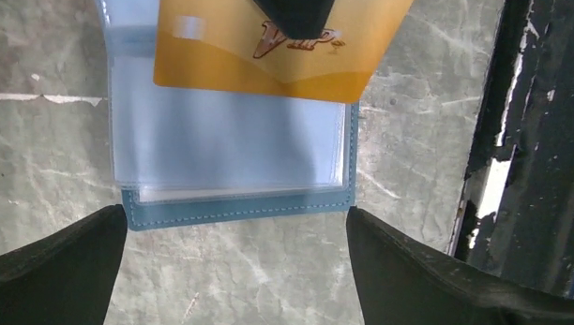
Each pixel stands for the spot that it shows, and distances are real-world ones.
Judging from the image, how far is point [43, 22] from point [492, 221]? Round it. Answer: That's roughly 22 centimetres.
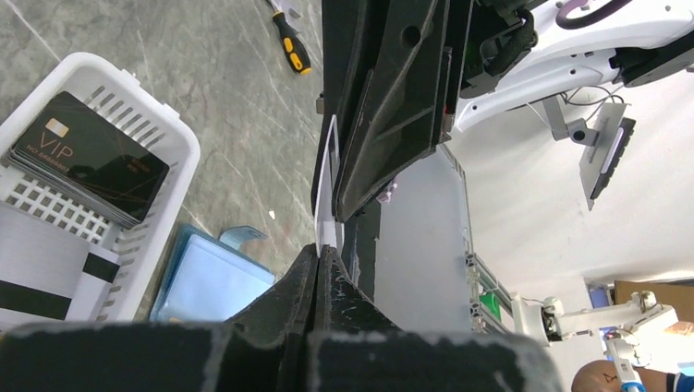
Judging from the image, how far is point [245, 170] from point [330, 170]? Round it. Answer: That's roughly 27 centimetres.
